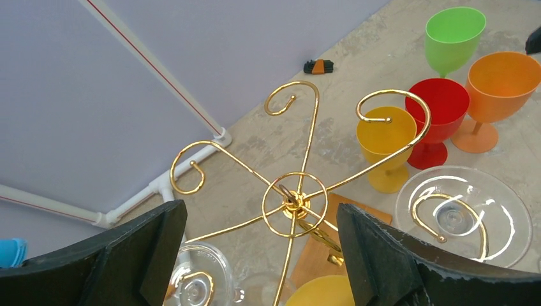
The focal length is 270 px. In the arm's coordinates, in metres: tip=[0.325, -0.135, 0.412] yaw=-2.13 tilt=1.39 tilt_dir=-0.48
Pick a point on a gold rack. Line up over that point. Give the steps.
Gold rack: at (293, 206)
Going straight down, the gripper lands at: (349, 278)
Offset right in the picture ≈ -0.005 m
Offset up in the picture ≈ 0.025 m
Picture right, in the arm's axes = (cos(yaw), sin(yaw)) = (cos(-2.13), sin(-2.13)) = (-0.531, -0.848)
Picture up, in the arm's axes = (-sin(yaw), cos(yaw)) = (0.848, -0.531)
Move = offset right × picture right + offset up × picture up = -0.005 × (-0.531, -0.848) + 0.025 × (0.848, -0.531) = (0.024, -0.009) m
Target = tip + move = (0.325, -0.135) + (0.024, -0.009) = (0.349, -0.144) m
Length of the move = √(0.024² + (-0.009)²) = 0.026 m
Already lined up (within 0.02 m)? 0.026 ≥ 0.02, so no
